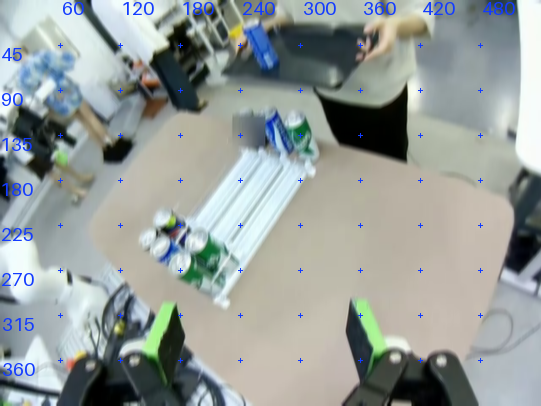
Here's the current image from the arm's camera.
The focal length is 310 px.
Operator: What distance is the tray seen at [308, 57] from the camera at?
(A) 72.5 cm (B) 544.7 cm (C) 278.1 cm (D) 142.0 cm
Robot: A
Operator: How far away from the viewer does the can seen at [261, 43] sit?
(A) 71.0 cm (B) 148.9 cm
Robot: A
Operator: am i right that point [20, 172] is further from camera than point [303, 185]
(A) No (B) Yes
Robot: B
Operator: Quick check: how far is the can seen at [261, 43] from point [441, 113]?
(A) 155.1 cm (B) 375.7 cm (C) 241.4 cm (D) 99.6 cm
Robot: A
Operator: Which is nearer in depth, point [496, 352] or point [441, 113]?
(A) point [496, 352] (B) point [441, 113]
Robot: A
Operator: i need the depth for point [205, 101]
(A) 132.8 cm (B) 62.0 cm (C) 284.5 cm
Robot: C
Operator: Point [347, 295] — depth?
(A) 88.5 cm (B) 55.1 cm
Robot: B
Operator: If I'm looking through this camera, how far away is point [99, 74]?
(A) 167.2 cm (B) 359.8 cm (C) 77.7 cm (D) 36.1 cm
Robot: B
